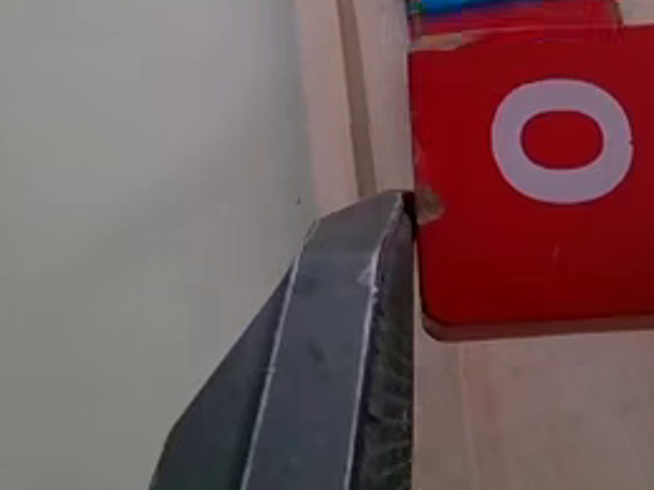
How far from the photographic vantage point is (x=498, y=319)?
0.095 metres

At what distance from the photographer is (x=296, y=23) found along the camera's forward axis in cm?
17.4

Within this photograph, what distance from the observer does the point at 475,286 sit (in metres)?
0.096

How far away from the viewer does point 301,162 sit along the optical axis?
0.164 meters

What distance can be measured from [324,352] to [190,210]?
9.8 cm

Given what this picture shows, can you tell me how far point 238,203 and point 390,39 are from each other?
0.037m

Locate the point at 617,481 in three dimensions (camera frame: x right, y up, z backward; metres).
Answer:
(0.039, -0.032, -0.132)

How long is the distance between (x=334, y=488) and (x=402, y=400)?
2.8cm

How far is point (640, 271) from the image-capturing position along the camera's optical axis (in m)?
0.093

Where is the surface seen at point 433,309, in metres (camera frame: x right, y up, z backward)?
(0.010, -0.006, -0.096)

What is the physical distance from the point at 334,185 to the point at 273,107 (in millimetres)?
20

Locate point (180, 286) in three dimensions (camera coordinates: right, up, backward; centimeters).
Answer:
(-2.3, -0.6, -16.2)

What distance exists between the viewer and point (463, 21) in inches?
6.18

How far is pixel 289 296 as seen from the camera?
0.079 metres

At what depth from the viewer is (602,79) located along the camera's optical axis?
0.099 meters

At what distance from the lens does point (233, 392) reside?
0.231 ft

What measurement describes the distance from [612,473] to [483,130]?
2.28 inches
